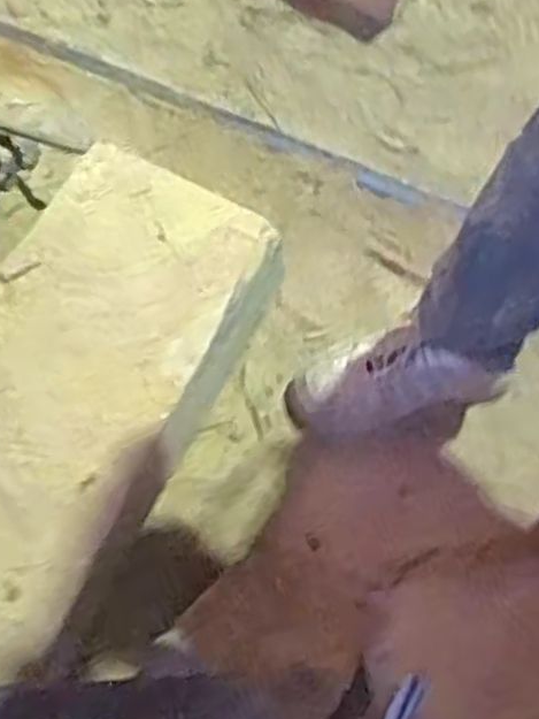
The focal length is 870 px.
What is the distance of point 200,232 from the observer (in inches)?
36.99

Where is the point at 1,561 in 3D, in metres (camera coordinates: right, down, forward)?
(-0.238, 0.180, 0.766)

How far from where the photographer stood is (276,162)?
3.819 ft

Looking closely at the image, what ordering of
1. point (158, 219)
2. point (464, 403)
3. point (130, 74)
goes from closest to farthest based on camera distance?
point (158, 219), point (464, 403), point (130, 74)

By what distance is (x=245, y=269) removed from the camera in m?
0.931

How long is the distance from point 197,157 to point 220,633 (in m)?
0.609

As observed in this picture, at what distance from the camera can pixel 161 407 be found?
840 millimetres

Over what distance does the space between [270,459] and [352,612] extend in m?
0.200

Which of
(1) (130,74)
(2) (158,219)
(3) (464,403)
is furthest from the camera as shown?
(1) (130,74)

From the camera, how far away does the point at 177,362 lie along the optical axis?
0.868m

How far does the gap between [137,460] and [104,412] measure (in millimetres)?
57

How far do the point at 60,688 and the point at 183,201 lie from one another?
51.3 centimetres

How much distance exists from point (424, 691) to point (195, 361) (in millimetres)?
396

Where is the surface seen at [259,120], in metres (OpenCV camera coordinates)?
(-0.014, -0.321, 1.203)

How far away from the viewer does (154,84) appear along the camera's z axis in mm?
1213

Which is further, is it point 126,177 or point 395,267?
point 395,267

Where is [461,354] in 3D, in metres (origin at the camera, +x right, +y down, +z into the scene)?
(0.206, -0.004, 0.938)

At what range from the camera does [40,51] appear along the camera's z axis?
1.228 metres

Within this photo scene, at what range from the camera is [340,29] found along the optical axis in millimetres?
1296

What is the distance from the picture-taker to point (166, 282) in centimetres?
90.5

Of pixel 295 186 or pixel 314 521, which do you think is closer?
pixel 314 521

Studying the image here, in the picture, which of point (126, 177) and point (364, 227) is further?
point (364, 227)

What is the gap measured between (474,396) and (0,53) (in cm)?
78.2
